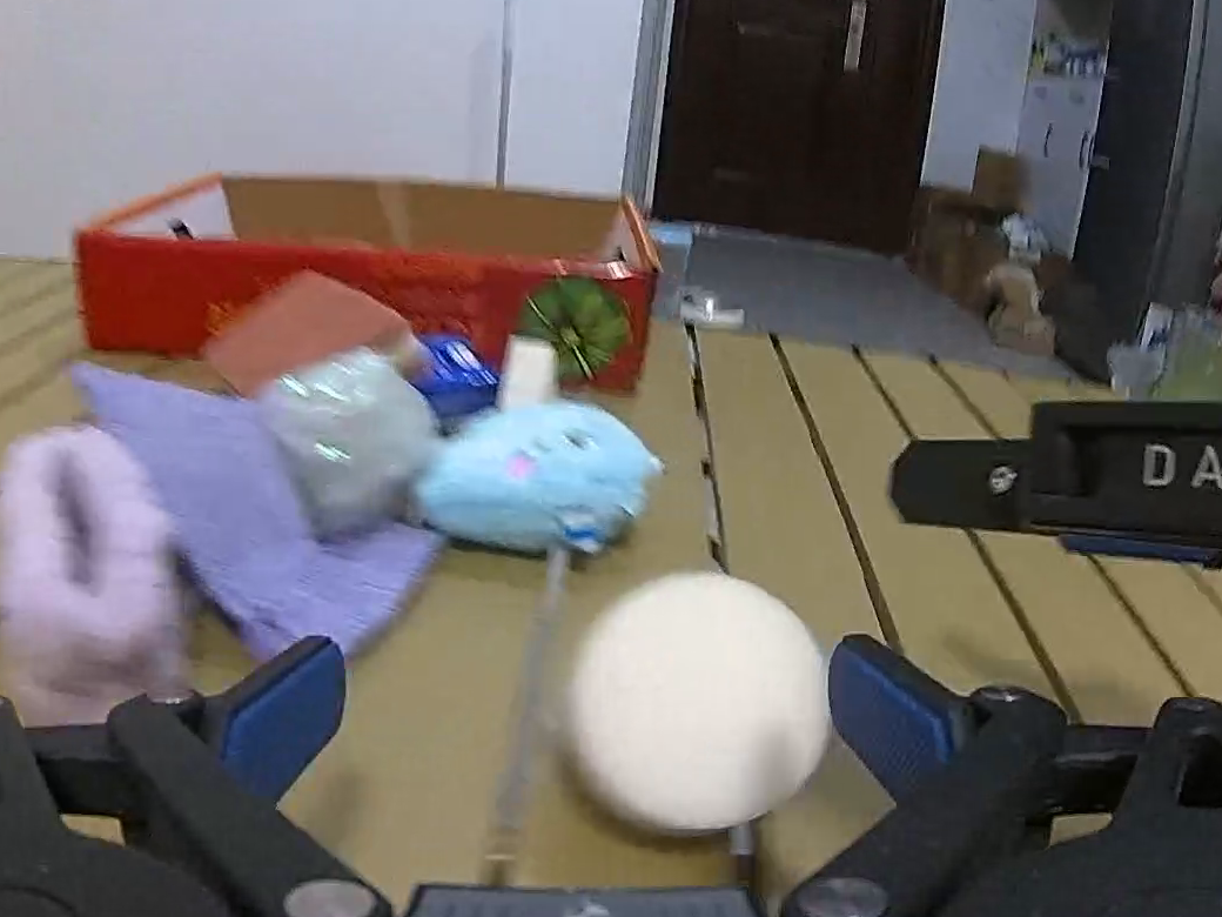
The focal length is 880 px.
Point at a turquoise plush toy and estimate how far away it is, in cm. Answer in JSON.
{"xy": [536, 479], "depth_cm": 29.5}
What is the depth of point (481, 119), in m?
1.584
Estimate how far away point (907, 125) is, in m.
3.502
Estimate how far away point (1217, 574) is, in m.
0.337
